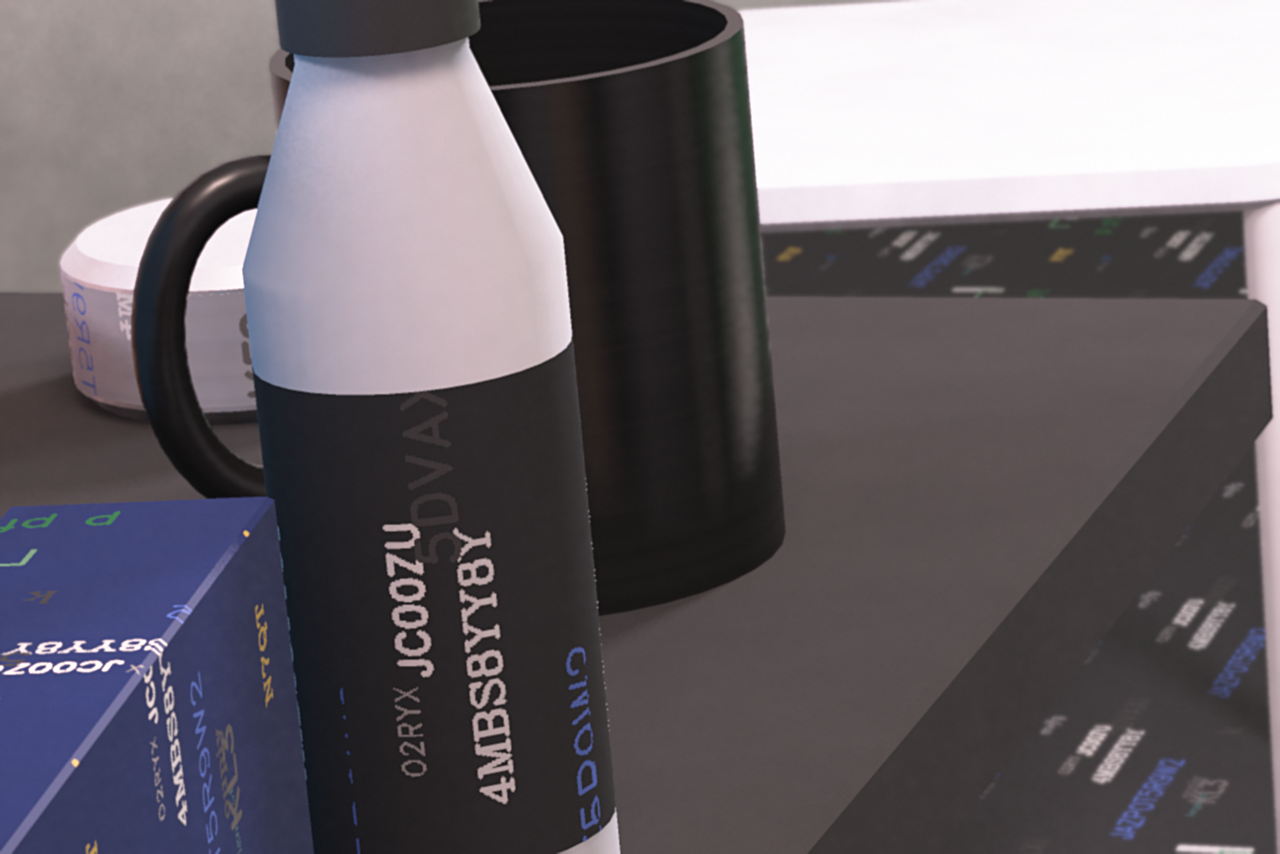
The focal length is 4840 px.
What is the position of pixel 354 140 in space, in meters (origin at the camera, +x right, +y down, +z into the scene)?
(-0.042, -0.042, 0.707)

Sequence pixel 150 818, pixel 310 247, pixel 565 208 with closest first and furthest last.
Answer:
pixel 150 818 < pixel 310 247 < pixel 565 208

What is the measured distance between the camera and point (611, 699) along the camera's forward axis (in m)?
0.848

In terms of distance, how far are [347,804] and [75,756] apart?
147 millimetres

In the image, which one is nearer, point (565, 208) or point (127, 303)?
point (565, 208)

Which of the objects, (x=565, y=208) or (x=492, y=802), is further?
(x=565, y=208)

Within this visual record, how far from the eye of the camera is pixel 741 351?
902 millimetres

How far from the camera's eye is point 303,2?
0.706 m

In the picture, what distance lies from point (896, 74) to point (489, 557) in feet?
6.056

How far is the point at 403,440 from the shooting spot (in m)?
0.711

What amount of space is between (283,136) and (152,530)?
2.82 inches

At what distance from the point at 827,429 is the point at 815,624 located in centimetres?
12.7

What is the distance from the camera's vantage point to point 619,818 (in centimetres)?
79.0

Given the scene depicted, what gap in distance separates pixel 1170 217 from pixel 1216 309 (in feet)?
10.055

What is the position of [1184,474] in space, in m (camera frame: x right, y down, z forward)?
(0.113, 0.010, 1.003)

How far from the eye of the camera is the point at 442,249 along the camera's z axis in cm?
70.6

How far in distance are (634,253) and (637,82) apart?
31 mm

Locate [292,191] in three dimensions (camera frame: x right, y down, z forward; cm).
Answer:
(-5.1, -3.5, 71.3)

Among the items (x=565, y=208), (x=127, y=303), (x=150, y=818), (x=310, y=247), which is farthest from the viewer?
(x=127, y=303)

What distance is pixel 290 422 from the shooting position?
0.718 metres

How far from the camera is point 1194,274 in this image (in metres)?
3.918

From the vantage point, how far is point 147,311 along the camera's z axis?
2.888 feet
